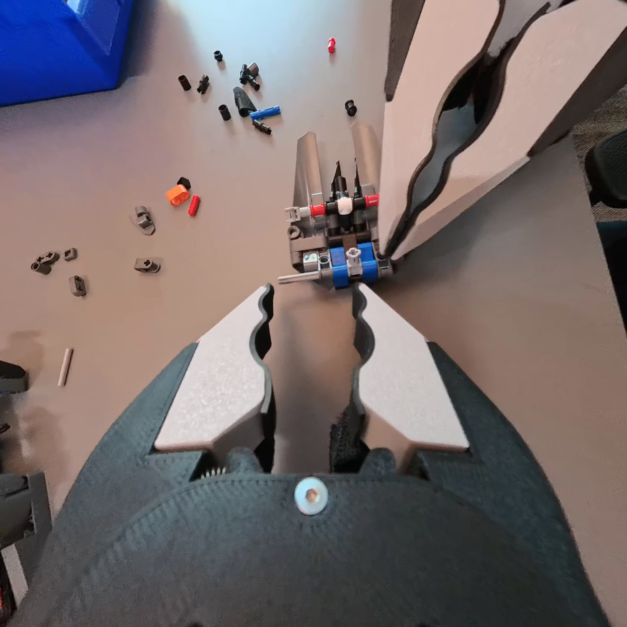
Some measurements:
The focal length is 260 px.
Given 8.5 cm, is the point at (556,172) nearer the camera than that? Nope
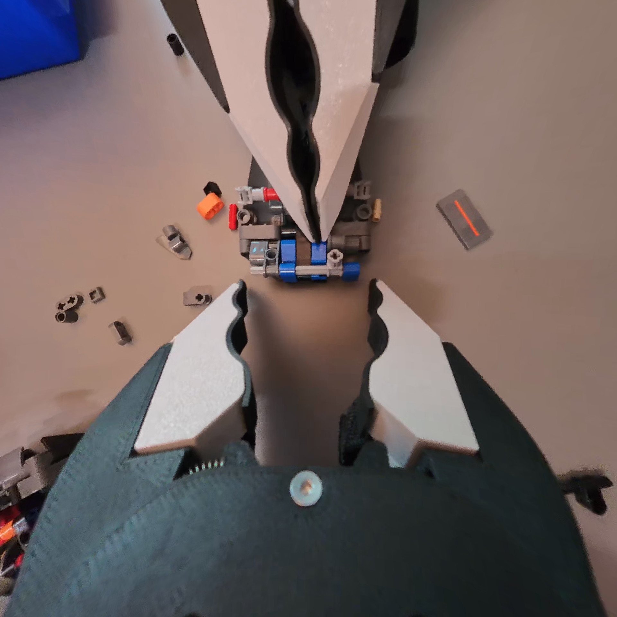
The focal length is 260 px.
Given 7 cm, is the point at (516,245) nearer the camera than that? Nope
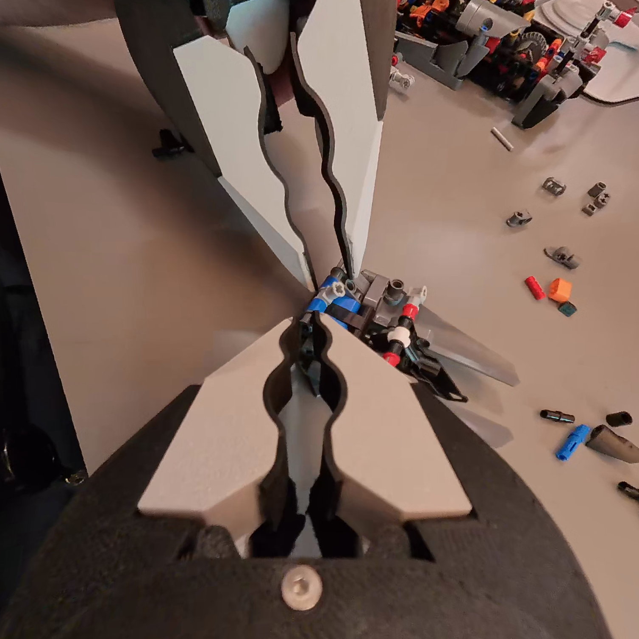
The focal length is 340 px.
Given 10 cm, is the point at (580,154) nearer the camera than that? Nope
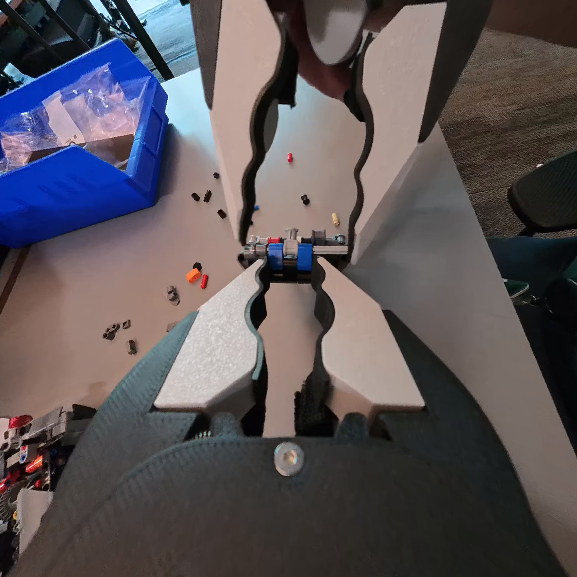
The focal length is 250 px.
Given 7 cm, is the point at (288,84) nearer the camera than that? Nope
